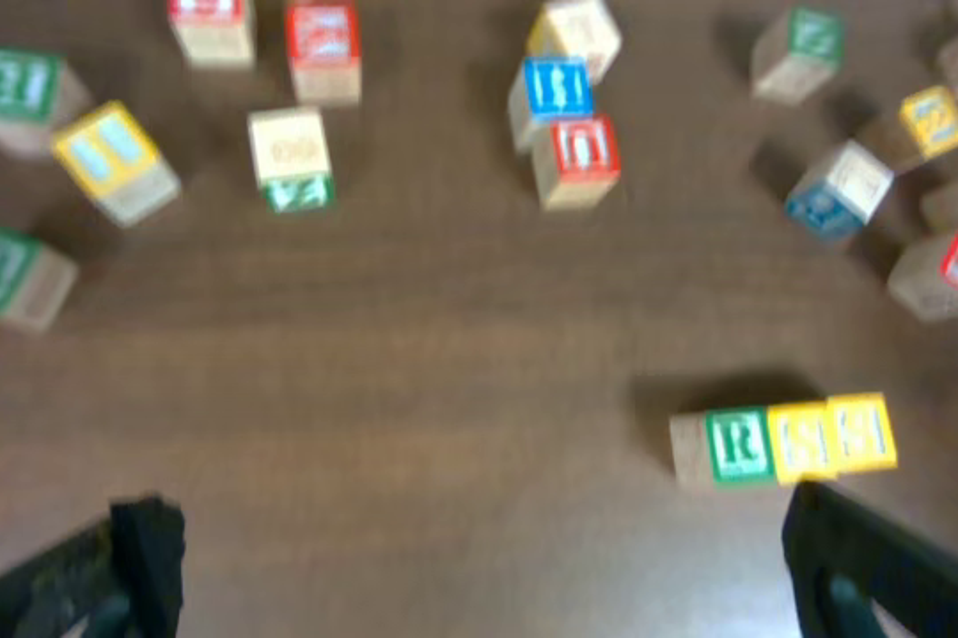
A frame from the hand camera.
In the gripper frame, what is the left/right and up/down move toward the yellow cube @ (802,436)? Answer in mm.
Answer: Shift 150 mm right and 86 mm down.
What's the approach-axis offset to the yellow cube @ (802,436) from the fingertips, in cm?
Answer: 13.5 cm from the fingertips.
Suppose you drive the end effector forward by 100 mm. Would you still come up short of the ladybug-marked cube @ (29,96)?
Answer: yes
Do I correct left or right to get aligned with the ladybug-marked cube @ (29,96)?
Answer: From what I can see, left.
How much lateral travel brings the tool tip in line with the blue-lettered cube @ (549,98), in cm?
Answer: 3.9 cm right.
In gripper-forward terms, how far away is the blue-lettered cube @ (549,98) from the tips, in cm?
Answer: 21.5 cm more.
